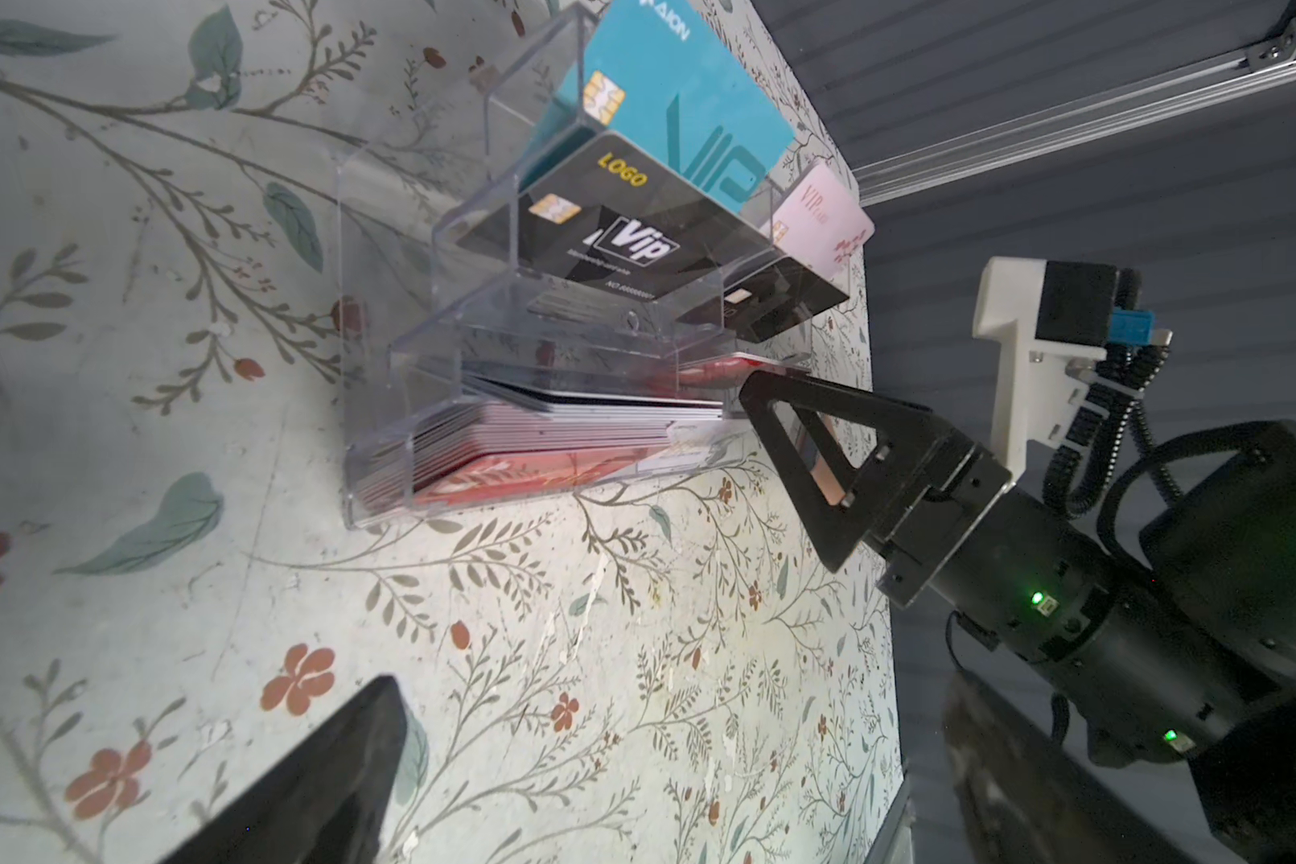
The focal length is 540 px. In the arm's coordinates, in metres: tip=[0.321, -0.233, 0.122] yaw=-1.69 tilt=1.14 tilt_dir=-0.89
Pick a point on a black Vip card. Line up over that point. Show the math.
Black Vip card: pixel (623, 230)
Going straight down, the gripper lands at: (337, 646)
Offset right in the image ≈ 0.026 m
Offset up in the image ≈ 0.109 m
Image right, in the arm's axes = (cos(yaw), sin(yaw)) = (cos(-1.69), sin(-1.69)) = (-0.119, -0.993)
Image up, in the arm's axes = (-sin(yaw), cos(yaw)) = (0.993, -0.119)
Move = offset right · image right + offset up · image up = 0.026 · (-0.119, -0.993) + 0.109 · (0.993, -0.119) = (0.105, -0.039) m
Target = tip + move = (0.321, -0.233) + (0.105, -0.039) = (0.426, -0.272) m
Distance to move = √(0.105² + (-0.039)²) = 0.112 m
Lined up already (within 0.02 m)? 0.112 ≥ 0.02, so no
